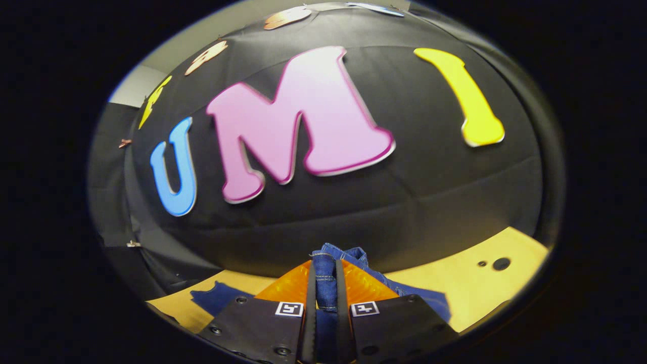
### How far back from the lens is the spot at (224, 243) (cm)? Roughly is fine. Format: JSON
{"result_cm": 36}

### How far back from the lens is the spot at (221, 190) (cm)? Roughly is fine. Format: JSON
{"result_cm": 31}

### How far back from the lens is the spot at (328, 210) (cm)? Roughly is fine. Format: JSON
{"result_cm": 27}

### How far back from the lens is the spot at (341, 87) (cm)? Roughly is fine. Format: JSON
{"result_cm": 23}

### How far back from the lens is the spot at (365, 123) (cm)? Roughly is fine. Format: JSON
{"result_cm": 23}

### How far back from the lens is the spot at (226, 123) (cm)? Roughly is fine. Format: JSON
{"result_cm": 28}

